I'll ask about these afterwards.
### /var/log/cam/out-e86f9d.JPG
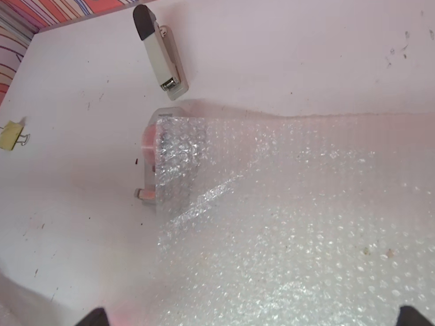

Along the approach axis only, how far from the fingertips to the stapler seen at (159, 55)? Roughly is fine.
0.38 m
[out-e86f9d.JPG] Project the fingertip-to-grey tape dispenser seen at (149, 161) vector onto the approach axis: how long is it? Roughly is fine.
0.25 m
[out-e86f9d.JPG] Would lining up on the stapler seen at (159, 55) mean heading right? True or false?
false
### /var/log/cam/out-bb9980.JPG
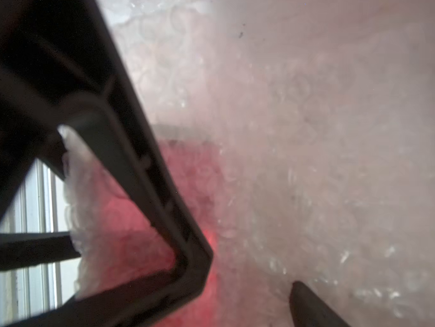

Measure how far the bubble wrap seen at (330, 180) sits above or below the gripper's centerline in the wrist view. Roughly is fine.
up by 0.04 m
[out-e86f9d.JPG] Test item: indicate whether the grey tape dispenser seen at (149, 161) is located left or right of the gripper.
left
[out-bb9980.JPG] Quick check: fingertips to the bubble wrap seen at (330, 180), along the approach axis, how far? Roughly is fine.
0.02 m
